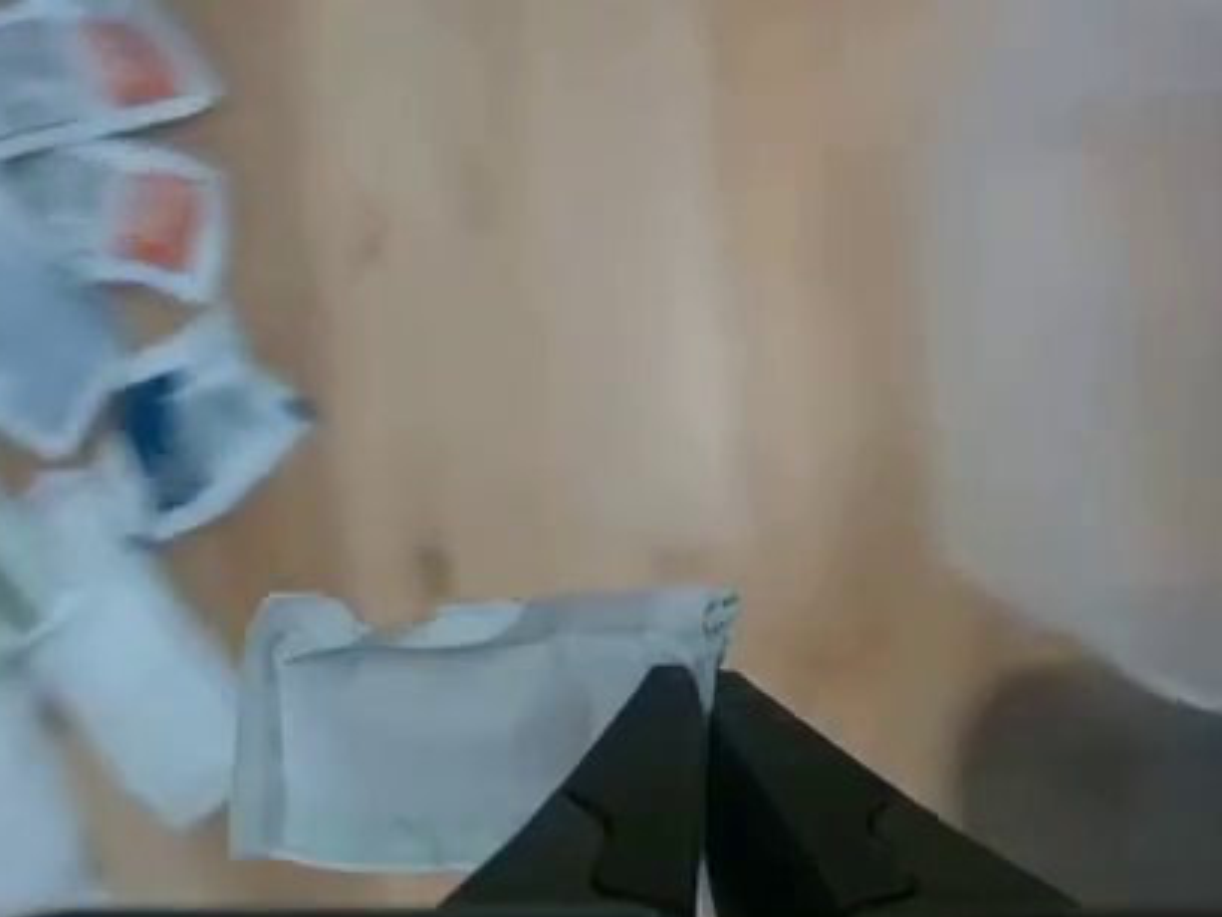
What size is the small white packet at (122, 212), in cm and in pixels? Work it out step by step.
Real size ≈ 4.7 cm
Edges: (9, 187), (225, 236)
Size in pixels = √((225 − 9)² + (236 − 187)²) = 221 px
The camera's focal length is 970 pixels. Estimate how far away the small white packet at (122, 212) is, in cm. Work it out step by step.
Distance from the camera = focal length × real size ÷ size in pixels = 970 × 4.7 ÷ 221 = 20.6 cm
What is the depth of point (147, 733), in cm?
21.8
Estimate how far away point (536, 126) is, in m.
0.22
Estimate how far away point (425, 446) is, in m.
0.22
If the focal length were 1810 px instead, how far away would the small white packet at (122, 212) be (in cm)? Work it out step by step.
Distance from the camera = focal length × real size ÷ size in pixels = 1810 × 4.7 ÷ 221 = 38.5 cm
